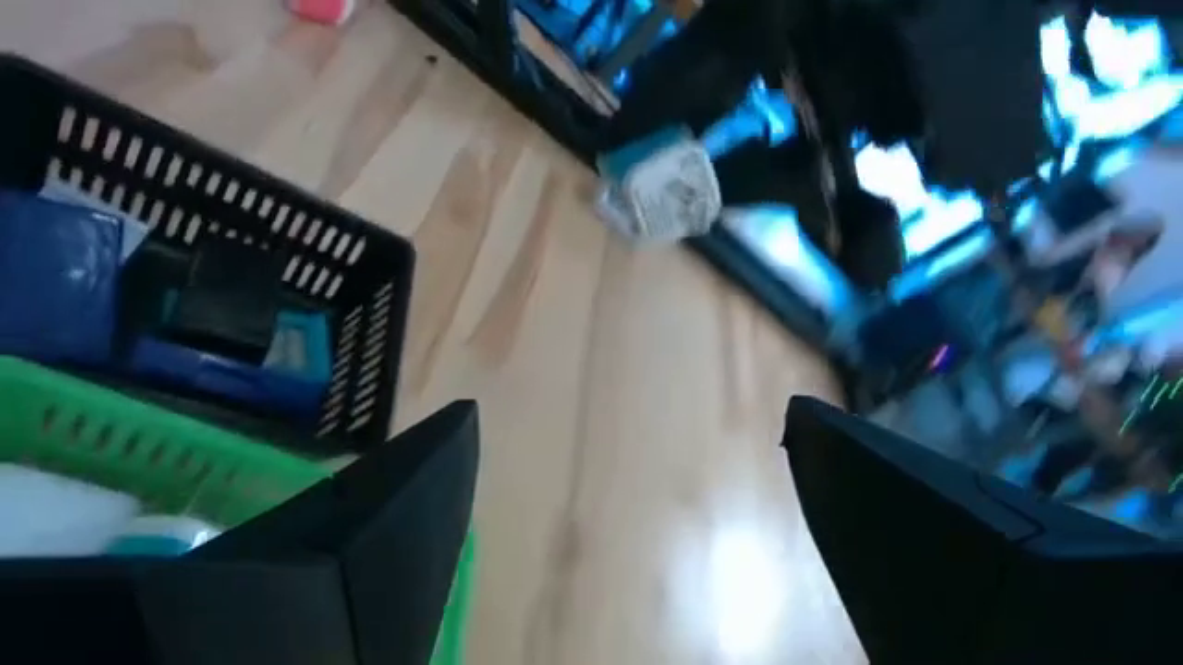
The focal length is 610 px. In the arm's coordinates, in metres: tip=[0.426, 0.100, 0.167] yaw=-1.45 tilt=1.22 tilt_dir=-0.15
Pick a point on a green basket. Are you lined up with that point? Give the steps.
Green basket: at (87, 435)
Going straight down, the gripper lands at: (319, 664)
Gap right in the image ≈ -0.095 m
Gap up in the image ≈ 0.035 m
Image right, in the arm's axes = (cos(yaw), sin(yaw)) = (cos(-1.45), sin(-1.45)) = (0.121, -0.993)
Image up, in the arm's axes = (-sin(yaw), cos(yaw)) = (0.993, 0.121)
Move = gap right · image right + gap up · image up = -0.095 · (0.121, -0.993) + 0.035 · (0.993, 0.121) = (0.023, 0.099) m
Goal = tip + move = (0.426, 0.100) + (0.023, 0.099) = (0.449, 0.199) m
Length of the move = √(0.023² + 0.099²) = 0.102 m
Lined up (within 0.02 m)? 0.102 ≥ 0.02, so no
